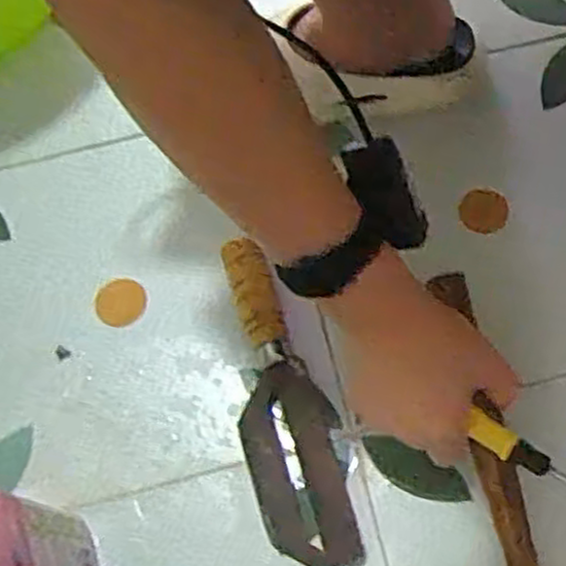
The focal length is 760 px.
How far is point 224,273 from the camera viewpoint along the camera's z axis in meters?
0.613

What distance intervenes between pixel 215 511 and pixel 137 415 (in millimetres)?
97

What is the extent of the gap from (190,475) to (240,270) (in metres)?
0.155

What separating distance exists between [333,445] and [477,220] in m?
0.213

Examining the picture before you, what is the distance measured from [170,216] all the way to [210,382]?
0.143m

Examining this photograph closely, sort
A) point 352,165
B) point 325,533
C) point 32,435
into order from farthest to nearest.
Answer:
1. point 32,435
2. point 325,533
3. point 352,165

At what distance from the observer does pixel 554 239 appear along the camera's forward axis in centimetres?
60.4

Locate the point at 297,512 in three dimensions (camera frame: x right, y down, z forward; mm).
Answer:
(11, 163, 535)

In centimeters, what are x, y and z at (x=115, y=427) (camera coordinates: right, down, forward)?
(-12.3, 10.9, 58.3)

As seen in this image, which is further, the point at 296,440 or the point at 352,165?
the point at 296,440

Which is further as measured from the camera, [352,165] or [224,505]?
[224,505]

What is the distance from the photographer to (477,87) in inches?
25.00

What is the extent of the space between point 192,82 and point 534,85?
0.343m

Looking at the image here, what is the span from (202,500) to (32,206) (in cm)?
28.8

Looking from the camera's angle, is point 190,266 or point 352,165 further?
point 190,266

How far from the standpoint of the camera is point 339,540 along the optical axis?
0.525 m

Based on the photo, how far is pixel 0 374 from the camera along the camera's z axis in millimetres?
596

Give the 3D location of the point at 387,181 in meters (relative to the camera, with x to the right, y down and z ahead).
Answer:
(0.064, -0.061, 0.458)

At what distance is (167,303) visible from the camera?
2.029ft

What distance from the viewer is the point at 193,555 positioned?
0.529 meters

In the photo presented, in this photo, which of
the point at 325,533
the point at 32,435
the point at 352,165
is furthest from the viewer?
the point at 32,435

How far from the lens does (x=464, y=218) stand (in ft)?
1.971

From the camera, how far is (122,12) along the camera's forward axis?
385 mm
